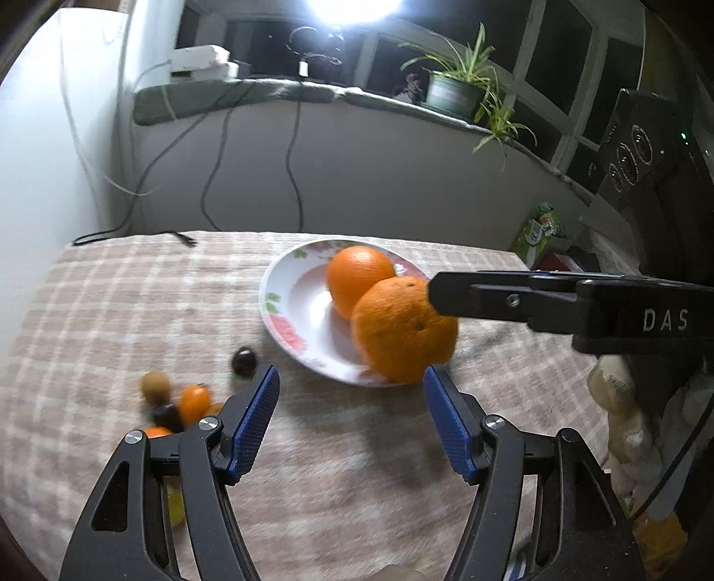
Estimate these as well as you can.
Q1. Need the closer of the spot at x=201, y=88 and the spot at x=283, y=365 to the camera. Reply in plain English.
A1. The spot at x=283, y=365 is closest.

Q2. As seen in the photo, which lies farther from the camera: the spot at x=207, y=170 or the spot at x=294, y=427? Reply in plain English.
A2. The more distant is the spot at x=207, y=170.

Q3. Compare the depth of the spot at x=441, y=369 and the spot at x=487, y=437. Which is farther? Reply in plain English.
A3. The spot at x=441, y=369 is farther.

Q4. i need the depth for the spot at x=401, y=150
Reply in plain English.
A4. 55.3 cm from the camera.

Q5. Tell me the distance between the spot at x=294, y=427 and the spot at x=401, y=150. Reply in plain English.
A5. Roughly 58.7 cm.

